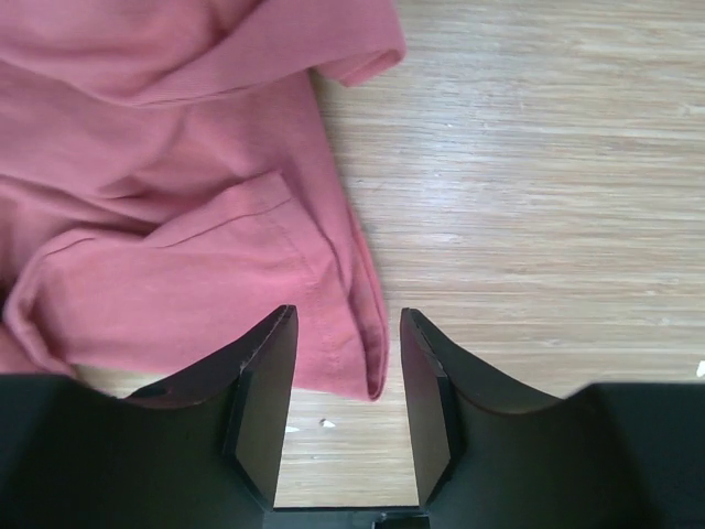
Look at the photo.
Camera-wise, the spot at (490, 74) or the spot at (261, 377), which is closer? the spot at (261, 377)
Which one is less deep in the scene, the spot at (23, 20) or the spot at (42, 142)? the spot at (23, 20)
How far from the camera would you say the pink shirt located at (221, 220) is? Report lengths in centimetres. 18.3 centimetres
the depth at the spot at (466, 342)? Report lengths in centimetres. 25.4 centimetres
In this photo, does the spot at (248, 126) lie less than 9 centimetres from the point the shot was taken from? no
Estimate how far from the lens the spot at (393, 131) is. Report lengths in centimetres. 18.8 centimetres
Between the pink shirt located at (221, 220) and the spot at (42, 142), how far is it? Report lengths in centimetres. 7.0 centimetres
